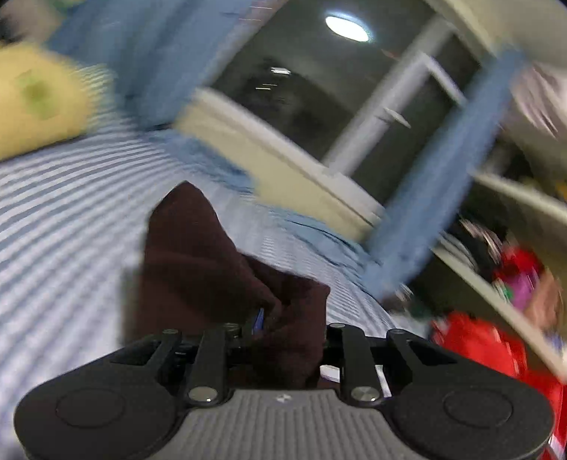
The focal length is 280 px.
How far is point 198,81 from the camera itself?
103.8 centimetres

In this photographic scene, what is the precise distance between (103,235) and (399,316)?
110.8 cm

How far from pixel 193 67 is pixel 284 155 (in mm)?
610

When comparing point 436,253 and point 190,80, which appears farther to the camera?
point 436,253

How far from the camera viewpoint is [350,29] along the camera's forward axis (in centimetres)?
122.0

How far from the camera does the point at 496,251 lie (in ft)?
3.248

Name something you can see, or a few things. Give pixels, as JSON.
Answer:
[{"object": "yellow avocado-print pillow", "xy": [28, 101]}]

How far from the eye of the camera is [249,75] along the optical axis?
4.131 ft

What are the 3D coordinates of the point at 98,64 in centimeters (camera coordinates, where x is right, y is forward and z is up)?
(-89.2, 93.7, 82.7)

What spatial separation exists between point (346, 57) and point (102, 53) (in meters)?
1.269

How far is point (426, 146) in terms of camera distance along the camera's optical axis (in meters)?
1.439

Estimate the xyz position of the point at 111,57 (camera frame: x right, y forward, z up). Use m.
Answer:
(-0.820, 0.944, 0.849)

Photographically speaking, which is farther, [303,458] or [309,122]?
[309,122]

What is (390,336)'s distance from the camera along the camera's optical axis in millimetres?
89

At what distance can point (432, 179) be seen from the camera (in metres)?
1.217

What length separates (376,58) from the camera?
4.229 feet

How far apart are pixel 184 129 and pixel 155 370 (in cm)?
131.5

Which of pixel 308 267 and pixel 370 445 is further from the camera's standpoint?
pixel 308 267
